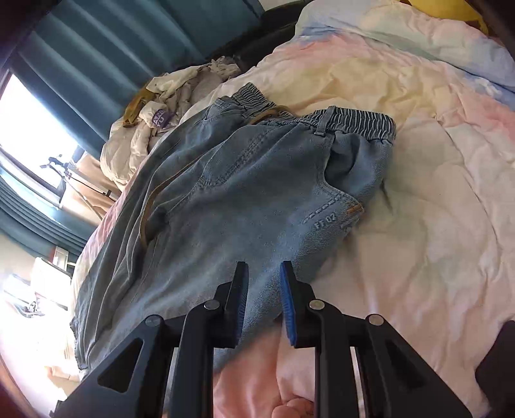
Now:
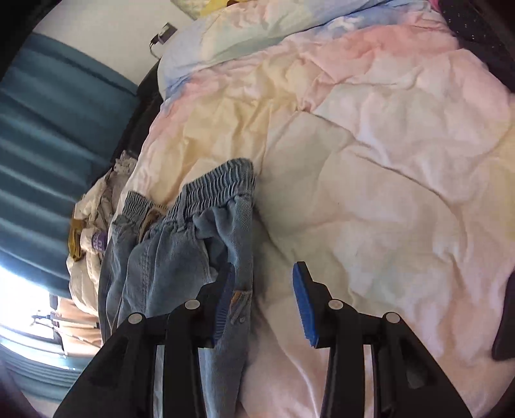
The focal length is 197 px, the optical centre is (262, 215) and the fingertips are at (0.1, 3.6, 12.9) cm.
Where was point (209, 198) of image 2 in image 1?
[355, 127]
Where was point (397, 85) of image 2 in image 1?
[502, 154]
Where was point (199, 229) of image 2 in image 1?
[339, 143]
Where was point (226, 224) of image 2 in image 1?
[369, 153]
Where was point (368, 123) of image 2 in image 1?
[477, 162]
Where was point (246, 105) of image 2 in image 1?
[396, 87]
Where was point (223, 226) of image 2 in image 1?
[367, 153]
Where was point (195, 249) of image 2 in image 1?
[322, 156]
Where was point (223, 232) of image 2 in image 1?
[366, 156]
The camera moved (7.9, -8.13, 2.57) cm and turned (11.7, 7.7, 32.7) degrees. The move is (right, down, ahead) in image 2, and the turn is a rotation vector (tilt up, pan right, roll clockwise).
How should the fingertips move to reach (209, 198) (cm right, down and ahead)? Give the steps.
In image 1: (355, 127)
Lens distortion: too large to triangulate
Depth: about 20.7 cm
Right of the camera = (x - centre x) * depth / focal length = (209 - 262) * 20.7 / 197 = -5.6 cm
Down from the camera = (y - centre y) * depth / focal length = (198 - 215) * 20.7 / 197 = -1.8 cm
Offset = (right, down, depth) - fingertips = (-5.6, -1.8, 20.7) - (0.1, 3.6, 12.9) = (-5.7, -5.4, 7.8) cm
Between the fingers? no
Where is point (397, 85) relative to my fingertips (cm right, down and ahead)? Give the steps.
In image 1: (502, 154)
Lens distortion: too large to triangulate
Depth: about 13.8 cm
Right of the camera: about 14.4 cm
Down from the camera: about -14.0 cm
Offset = (right, down, depth) - fingertips = (14.4, -14.0, 13.8) - (0.1, 3.6, 12.9) = (14.3, -17.6, 0.9) cm
Between the fingers? no
